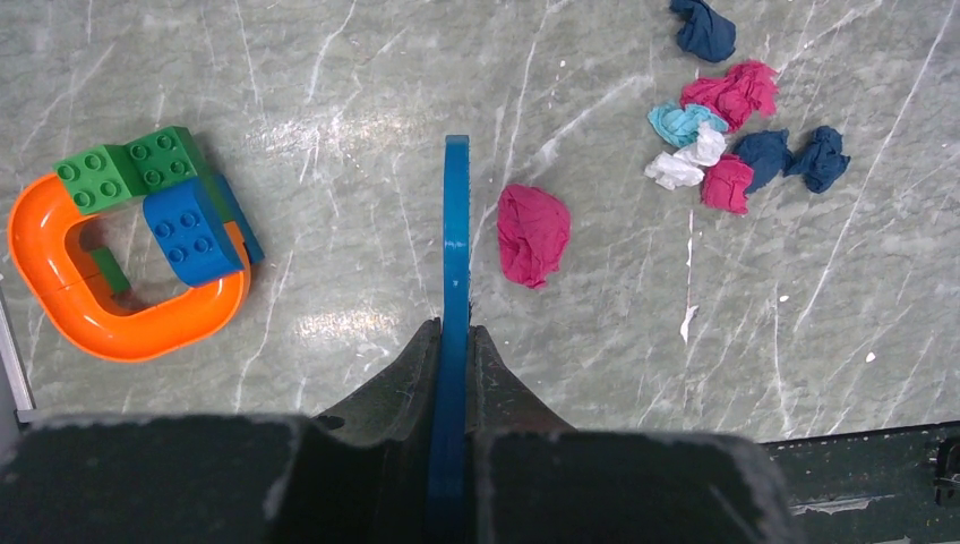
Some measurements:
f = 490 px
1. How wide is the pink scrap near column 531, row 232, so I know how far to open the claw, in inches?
The width of the pink scrap near column 531, row 232 is 2.0 in.
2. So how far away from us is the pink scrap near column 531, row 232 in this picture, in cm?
Looking through the camera, the pink scrap near column 531, row 232 is about 33.1 cm away.
